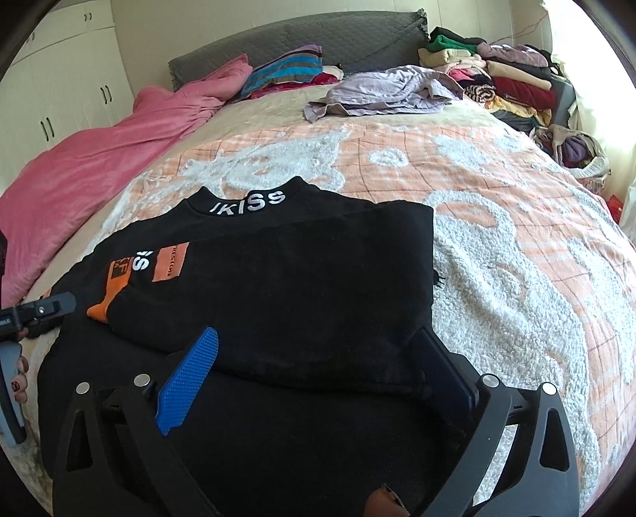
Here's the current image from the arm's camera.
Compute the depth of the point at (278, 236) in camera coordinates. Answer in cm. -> 21.6 centimetres
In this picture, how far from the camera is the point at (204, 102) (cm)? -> 102.2 centimetres
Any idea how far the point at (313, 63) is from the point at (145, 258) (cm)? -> 157.2 centimetres
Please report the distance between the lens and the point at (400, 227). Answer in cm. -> 18.8 centimetres
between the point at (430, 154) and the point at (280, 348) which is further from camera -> the point at (430, 154)
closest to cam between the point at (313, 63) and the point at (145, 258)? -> the point at (145, 258)
